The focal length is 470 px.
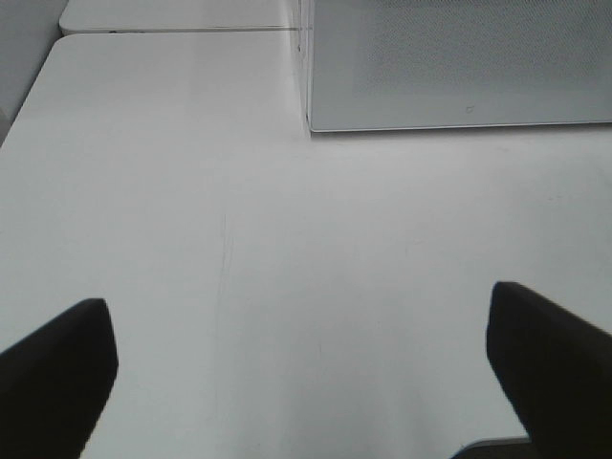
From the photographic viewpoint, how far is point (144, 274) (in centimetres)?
43.2

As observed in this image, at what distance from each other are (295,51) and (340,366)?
1.508ft

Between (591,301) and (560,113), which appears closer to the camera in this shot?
(591,301)

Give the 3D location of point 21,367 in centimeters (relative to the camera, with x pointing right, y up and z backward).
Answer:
(-5.1, -2.9, -8.6)

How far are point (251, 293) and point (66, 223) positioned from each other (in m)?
0.204

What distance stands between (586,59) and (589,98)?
55mm

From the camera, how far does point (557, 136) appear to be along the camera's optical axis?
55.7 centimetres

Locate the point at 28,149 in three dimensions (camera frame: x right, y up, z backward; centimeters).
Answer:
(-31.2, 6.7, -53.9)

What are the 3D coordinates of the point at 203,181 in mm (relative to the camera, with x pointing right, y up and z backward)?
(-109, 30, -509)

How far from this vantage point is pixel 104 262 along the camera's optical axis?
441mm

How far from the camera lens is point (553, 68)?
1.613 feet

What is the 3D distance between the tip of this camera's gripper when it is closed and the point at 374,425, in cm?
26.7

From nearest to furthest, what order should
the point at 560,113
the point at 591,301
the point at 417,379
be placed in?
the point at 417,379 → the point at 591,301 → the point at 560,113

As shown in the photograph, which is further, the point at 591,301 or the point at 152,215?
the point at 152,215

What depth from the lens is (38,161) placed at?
20.78 inches

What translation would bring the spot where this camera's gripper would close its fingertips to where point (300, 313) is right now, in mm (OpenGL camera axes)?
(-3, -59, -287)

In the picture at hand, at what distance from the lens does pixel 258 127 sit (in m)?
0.567

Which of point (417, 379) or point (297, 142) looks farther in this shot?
point (297, 142)

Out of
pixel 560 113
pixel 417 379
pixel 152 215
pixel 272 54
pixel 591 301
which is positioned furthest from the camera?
pixel 272 54

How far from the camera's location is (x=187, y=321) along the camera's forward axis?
0.403 metres

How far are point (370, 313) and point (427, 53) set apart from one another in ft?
0.847

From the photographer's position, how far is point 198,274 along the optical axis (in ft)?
1.420

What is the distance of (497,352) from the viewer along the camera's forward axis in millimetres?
118

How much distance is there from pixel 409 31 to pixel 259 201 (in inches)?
8.70

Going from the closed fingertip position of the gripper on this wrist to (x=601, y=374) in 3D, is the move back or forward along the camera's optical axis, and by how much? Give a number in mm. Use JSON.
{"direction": "back", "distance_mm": 40}

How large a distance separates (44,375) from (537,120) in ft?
1.863

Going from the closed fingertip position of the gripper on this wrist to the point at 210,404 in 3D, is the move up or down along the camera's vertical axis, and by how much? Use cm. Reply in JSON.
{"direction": "down", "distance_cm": 11.6}
